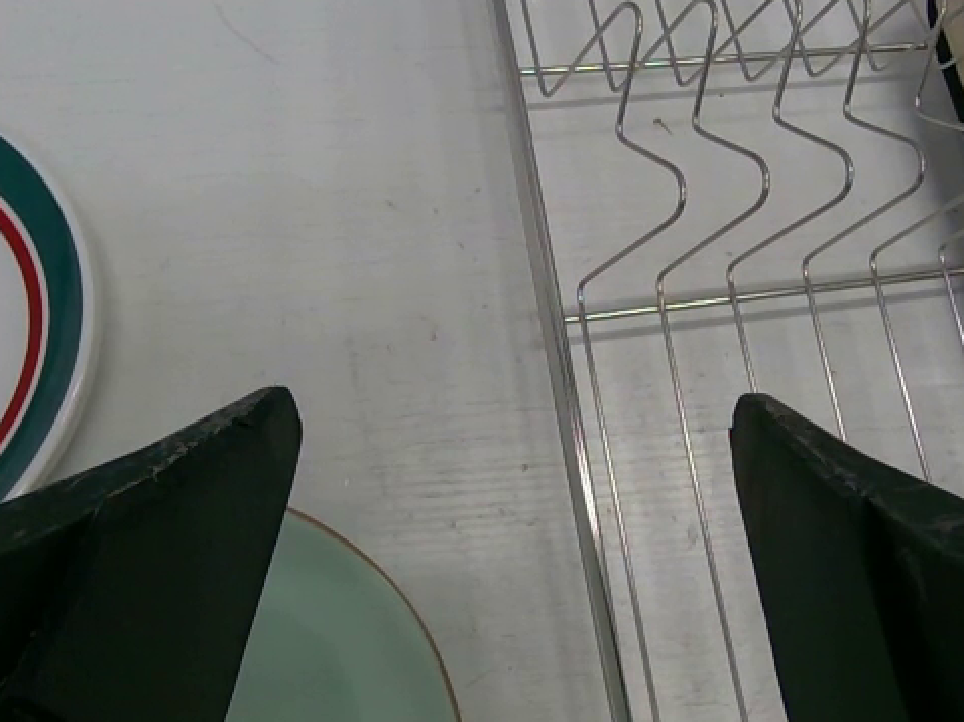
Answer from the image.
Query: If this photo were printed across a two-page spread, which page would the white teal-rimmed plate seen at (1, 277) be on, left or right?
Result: Left.
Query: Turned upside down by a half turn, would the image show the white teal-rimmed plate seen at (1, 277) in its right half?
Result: Yes.
